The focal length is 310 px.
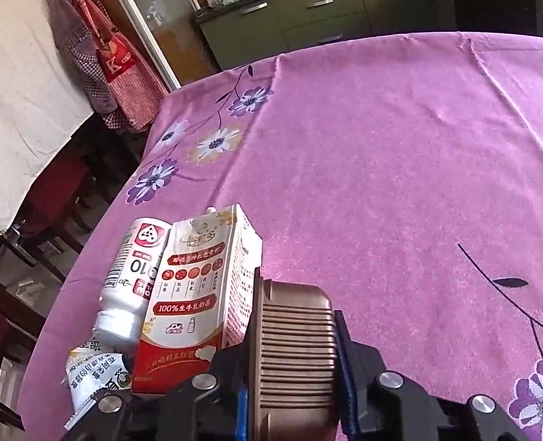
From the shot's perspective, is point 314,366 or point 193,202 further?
point 193,202

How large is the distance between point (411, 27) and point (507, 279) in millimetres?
1773

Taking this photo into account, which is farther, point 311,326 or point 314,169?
point 314,169

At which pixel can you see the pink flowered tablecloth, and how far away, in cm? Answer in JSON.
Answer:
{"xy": [445, 168], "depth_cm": 19.3}

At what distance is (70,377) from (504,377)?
22.1 centimetres

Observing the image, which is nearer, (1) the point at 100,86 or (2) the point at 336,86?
(2) the point at 336,86

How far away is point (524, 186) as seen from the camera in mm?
157

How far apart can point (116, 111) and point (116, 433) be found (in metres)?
1.398

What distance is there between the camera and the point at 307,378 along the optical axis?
0.082 metres

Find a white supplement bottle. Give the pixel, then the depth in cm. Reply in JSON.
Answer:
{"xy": [132, 279], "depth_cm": 17.0}

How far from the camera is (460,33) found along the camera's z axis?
0.302 metres

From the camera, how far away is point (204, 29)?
4.773 ft

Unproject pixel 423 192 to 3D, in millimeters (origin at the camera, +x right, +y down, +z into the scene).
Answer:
(99, -20, 186)

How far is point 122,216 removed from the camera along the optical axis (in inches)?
12.32

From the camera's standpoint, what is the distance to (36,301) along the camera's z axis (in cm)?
170.2

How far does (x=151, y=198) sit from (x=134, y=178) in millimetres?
79

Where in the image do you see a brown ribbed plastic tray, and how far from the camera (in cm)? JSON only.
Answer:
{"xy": [297, 358], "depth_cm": 8.5}

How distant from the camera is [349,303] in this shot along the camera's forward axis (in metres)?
0.156

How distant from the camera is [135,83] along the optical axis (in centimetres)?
110.6

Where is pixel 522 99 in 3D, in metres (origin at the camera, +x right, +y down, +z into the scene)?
(0.241, -0.127, 0.213)
